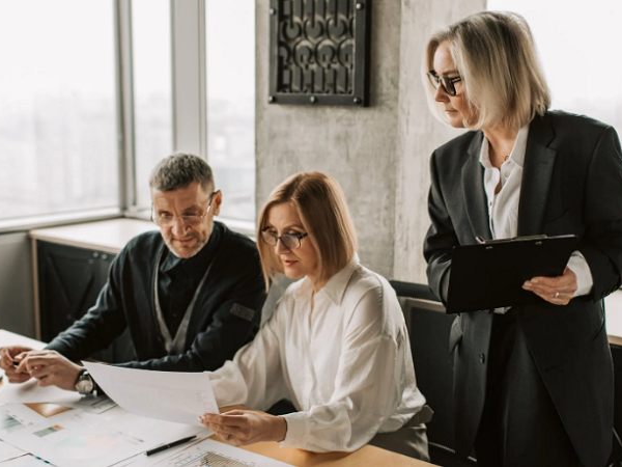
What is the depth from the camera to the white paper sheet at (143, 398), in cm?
158.7
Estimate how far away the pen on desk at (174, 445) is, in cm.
150.9
